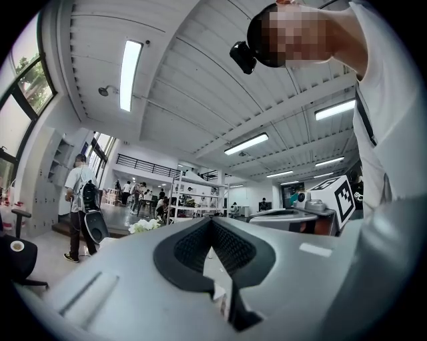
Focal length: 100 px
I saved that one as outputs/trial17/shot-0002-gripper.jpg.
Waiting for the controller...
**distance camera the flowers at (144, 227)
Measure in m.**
0.46

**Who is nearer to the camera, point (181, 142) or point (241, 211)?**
point (181, 142)

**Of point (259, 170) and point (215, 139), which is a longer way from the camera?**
point (259, 170)

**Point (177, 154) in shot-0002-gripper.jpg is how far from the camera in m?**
3.42

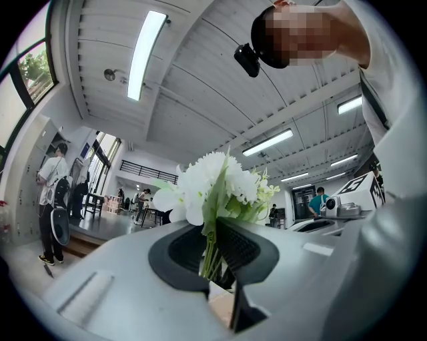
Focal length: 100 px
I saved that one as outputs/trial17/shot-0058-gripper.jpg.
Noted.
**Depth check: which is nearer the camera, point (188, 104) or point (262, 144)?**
point (188, 104)

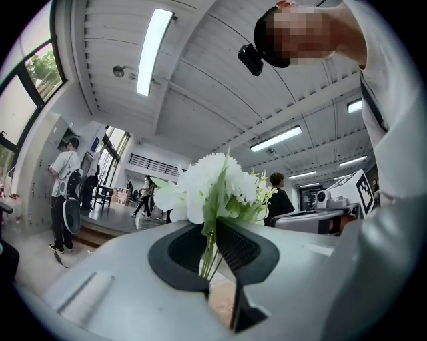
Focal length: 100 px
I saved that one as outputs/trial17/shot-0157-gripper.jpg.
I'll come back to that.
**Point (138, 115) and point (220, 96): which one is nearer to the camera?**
point (220, 96)

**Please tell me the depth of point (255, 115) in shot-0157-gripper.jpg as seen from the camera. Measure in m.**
1.84

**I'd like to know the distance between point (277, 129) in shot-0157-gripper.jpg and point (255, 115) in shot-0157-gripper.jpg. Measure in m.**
0.72

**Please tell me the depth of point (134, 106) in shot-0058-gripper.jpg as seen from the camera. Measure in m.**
1.55

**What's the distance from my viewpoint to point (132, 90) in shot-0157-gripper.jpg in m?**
1.33

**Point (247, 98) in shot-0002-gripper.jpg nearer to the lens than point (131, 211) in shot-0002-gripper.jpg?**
yes

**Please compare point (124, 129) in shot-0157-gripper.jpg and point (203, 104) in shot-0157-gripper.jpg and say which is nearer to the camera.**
point (203, 104) in shot-0157-gripper.jpg

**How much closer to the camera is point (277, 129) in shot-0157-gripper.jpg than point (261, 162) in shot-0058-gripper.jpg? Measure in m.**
1.46

